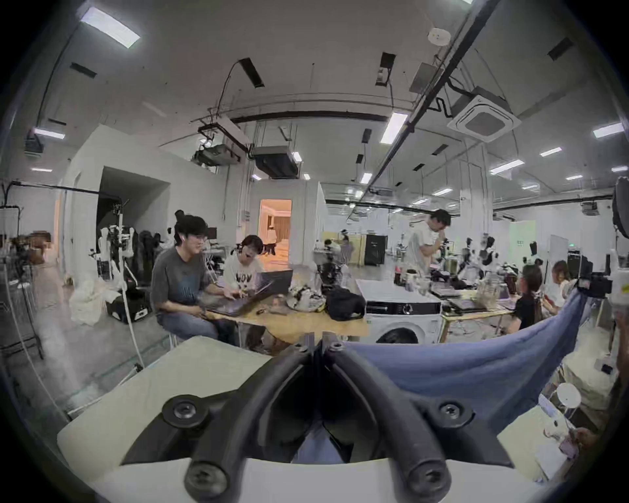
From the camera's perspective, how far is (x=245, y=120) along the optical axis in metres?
3.169

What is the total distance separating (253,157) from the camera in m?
4.585

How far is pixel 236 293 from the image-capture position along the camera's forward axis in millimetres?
1192

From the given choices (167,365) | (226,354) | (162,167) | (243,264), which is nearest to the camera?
(167,365)

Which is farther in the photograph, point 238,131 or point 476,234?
point 476,234

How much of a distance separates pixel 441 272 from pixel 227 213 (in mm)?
7277

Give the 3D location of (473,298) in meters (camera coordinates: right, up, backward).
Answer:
(1.420, -0.417, -1.237)

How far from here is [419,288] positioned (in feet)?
3.995

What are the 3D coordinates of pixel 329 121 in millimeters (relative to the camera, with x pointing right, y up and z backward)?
(482, 4380, -5271)

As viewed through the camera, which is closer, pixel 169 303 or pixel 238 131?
pixel 169 303

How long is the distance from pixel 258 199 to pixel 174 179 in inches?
114.56

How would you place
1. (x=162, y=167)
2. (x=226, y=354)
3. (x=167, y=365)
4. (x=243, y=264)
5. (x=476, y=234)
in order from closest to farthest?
(x=167, y=365), (x=226, y=354), (x=243, y=264), (x=162, y=167), (x=476, y=234)

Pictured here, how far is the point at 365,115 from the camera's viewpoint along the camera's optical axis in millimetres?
2879

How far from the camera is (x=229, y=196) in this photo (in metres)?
5.440

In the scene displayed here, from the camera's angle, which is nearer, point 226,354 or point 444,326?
point 226,354

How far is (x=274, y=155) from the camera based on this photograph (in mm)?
4471

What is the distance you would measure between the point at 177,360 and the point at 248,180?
6062 millimetres

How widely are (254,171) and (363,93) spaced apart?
14.493 feet

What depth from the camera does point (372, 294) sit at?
1249 mm

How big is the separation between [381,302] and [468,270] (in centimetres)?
462.9

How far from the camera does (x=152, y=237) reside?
10.584ft

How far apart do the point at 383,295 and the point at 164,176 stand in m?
4.968

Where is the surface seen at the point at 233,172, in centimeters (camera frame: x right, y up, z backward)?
(-264.4, 261.0, -536.3)
